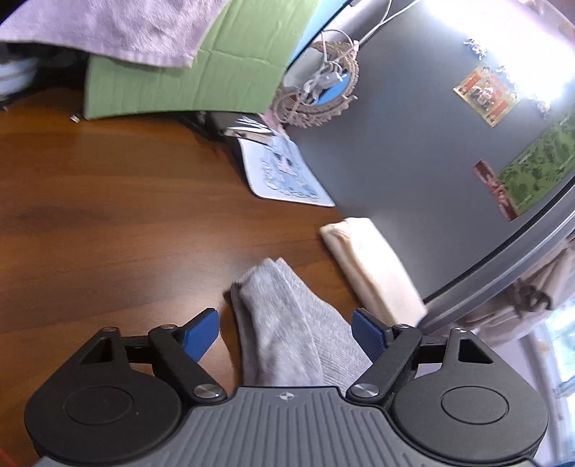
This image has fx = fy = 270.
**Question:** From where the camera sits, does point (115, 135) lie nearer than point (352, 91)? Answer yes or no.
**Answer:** yes

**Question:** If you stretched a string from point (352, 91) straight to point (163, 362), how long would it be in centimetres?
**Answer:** 55.5 centimeters

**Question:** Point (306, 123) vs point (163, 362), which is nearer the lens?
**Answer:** point (163, 362)

